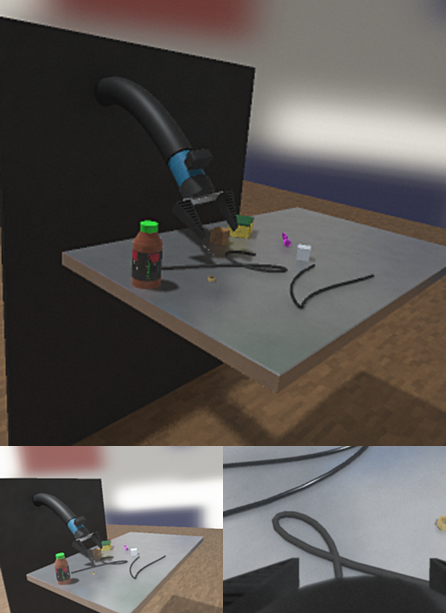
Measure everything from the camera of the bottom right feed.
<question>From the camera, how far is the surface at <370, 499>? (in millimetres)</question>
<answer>268 mm</answer>
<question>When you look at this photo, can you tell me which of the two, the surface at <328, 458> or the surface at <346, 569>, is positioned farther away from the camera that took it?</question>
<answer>the surface at <328, 458></answer>
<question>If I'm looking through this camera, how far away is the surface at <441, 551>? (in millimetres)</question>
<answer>211 mm</answer>
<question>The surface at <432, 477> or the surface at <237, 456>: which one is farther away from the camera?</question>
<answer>the surface at <237, 456></answer>
